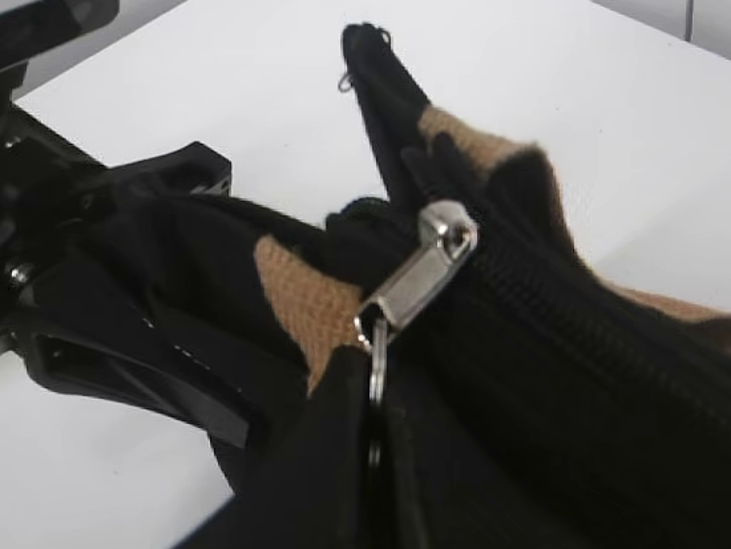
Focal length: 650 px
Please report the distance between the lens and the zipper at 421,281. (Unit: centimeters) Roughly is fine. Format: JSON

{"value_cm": 10}

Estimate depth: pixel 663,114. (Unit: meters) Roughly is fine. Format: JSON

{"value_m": 0.37}

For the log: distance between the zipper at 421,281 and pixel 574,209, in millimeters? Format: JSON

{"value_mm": 271}

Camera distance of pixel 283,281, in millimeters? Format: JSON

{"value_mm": 125}

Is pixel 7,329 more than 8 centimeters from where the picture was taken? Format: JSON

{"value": true}

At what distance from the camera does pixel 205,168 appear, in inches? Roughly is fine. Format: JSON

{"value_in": 10}

